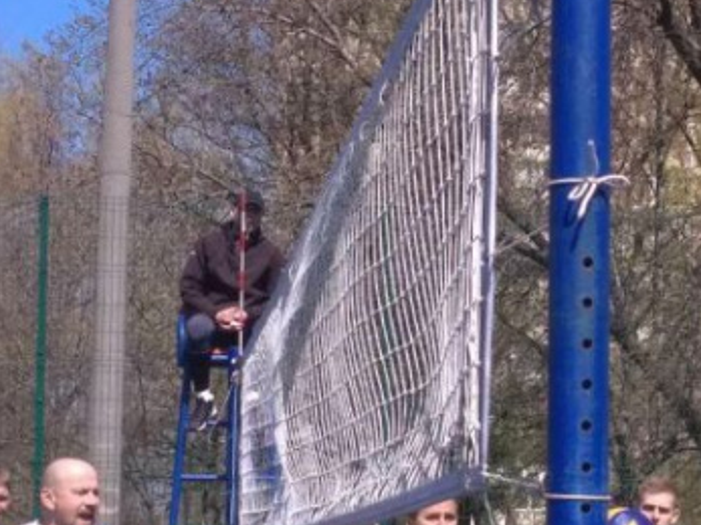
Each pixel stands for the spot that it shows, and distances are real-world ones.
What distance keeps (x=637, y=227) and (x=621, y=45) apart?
5.06m

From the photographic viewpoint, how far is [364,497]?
5.57 m

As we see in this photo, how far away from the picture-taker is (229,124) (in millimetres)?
25610

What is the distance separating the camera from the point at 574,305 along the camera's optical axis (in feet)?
13.4

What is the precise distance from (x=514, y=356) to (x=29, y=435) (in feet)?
13.5

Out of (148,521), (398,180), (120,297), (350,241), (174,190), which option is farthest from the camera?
(174,190)

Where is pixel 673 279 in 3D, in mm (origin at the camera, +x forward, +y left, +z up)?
(16820, -2714, -143)

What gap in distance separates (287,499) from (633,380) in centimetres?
921

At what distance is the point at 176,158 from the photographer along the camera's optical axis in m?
25.8

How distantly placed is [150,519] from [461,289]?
1399 cm

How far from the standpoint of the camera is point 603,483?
413 cm

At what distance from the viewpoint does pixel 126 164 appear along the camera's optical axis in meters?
15.3

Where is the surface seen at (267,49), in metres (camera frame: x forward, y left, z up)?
(24.57, 1.00, 2.58)

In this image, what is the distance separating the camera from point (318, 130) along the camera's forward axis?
81.3ft

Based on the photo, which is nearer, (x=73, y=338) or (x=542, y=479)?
(x=542, y=479)

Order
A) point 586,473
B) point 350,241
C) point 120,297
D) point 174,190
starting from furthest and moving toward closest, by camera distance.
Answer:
1. point 174,190
2. point 120,297
3. point 350,241
4. point 586,473

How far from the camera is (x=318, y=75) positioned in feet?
79.9

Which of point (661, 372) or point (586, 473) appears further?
point (661, 372)

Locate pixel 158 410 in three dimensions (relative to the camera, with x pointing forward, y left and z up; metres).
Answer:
(21.07, 1.99, -1.54)

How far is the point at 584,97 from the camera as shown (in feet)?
13.7

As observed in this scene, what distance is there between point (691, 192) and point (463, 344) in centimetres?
1907

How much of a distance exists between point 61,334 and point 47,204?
1.07 m

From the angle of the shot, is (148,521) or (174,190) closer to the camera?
(148,521)
